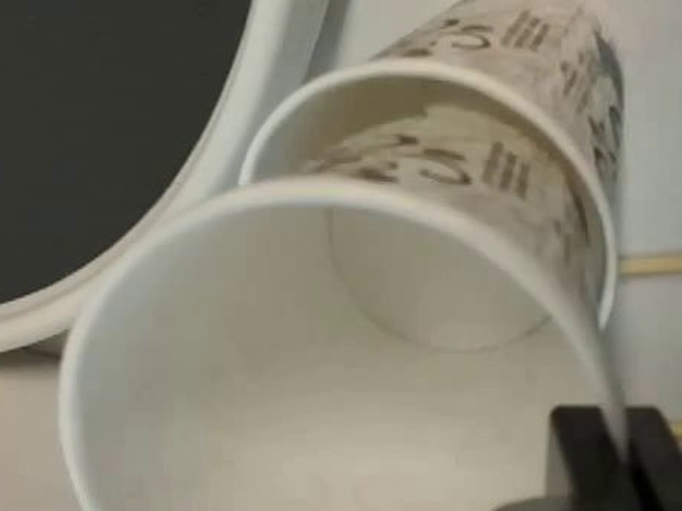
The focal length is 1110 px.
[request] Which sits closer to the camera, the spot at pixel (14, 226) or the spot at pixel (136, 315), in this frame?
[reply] the spot at pixel (136, 315)
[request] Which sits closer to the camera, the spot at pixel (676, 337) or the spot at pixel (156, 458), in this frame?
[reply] the spot at pixel (156, 458)
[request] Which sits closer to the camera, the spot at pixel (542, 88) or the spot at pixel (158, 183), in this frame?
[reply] the spot at pixel (542, 88)
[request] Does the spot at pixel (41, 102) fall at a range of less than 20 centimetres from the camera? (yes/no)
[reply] no
